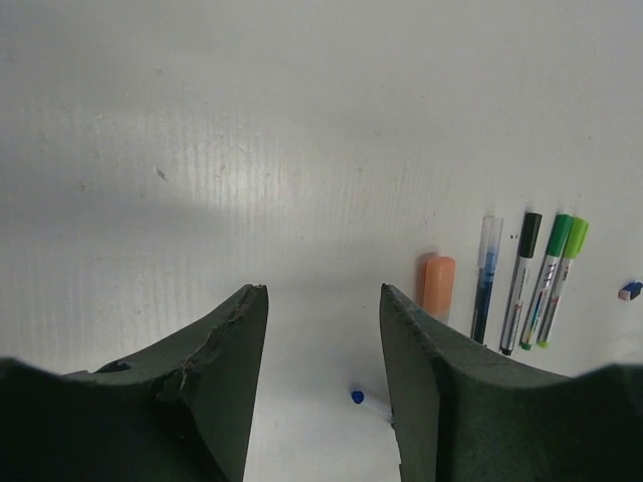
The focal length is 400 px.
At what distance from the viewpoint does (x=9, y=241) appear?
0.172m

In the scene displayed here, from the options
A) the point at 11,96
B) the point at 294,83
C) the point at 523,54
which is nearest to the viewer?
the point at 11,96

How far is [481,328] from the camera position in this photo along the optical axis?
0.349m

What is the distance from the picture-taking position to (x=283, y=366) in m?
0.262

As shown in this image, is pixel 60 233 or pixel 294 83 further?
pixel 294 83

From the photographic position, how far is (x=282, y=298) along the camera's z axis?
9.79 inches

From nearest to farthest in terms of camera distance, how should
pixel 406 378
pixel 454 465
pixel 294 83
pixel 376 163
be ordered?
pixel 454 465
pixel 406 378
pixel 294 83
pixel 376 163

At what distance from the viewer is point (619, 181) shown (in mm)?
426

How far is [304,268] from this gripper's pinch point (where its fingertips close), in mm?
103

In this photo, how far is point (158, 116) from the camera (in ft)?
0.621

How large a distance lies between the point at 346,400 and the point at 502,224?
0.628 feet

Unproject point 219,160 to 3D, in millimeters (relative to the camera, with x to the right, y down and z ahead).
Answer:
(-54, -45, 208)

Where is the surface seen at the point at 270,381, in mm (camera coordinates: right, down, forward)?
(-34, 90, 259)

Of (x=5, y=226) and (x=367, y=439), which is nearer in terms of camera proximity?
(x=5, y=226)

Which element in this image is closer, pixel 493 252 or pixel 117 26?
pixel 117 26

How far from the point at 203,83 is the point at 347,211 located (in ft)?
0.372

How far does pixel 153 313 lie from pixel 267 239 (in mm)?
75

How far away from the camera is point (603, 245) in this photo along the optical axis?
0.442 metres

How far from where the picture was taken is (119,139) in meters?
0.183

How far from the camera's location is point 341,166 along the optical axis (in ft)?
0.808

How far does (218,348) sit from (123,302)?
5.55 inches

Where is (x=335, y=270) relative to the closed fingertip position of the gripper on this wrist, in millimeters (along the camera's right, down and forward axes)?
(9, -1, 114)

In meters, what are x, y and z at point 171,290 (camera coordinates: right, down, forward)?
(-0.081, 0.025, 0.212)

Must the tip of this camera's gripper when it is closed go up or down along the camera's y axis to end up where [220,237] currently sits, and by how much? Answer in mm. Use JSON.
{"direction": "up", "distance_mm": 22}

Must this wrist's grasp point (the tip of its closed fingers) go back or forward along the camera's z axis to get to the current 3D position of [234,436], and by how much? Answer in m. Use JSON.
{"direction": "back", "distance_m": 0.050}

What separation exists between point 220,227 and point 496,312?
0.910 ft

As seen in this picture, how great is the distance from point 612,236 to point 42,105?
535 mm
